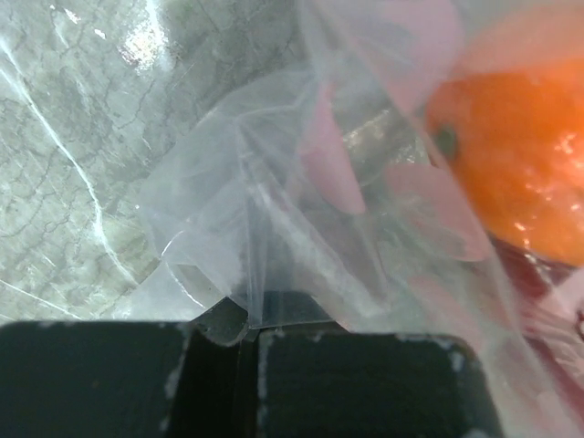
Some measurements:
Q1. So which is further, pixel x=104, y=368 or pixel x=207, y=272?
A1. pixel x=207, y=272

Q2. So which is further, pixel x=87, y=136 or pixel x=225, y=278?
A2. pixel x=225, y=278

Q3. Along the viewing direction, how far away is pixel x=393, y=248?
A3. 14.2 cm

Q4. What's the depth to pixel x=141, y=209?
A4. 13.3 cm

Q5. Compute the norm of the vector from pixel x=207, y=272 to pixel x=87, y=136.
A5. 6.8 cm

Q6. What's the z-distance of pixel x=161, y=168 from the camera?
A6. 12.3 cm

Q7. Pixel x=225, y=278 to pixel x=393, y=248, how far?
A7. 7.0 cm

